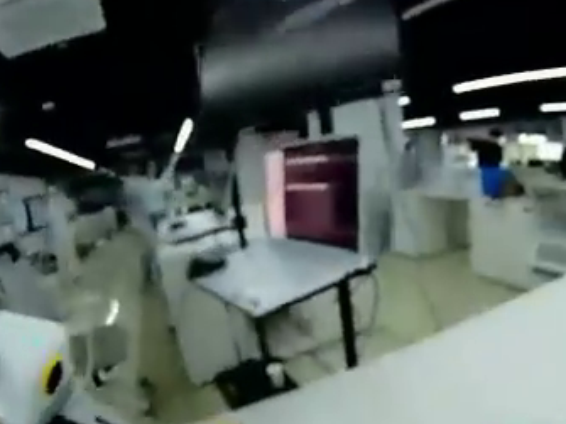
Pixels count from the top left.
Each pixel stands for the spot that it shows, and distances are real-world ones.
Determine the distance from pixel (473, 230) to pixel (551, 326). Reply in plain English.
Going straight from pixel (473, 230) to pixel (551, 326) covers 2.34 metres.
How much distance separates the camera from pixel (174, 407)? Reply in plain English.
The z-distance from the camera to pixel (174, 407) is 1.56 metres.
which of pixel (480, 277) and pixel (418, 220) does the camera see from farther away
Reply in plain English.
Given pixel (480, 277) and pixel (418, 220), the farther one from the lens is pixel (418, 220).
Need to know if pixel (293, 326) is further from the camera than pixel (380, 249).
no
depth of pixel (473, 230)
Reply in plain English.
The estimated depth of pixel (473, 230) from the camera is 2.61 metres.
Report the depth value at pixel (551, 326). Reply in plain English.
In camera coordinates, pixel (551, 326) has a depth of 0.51 metres.
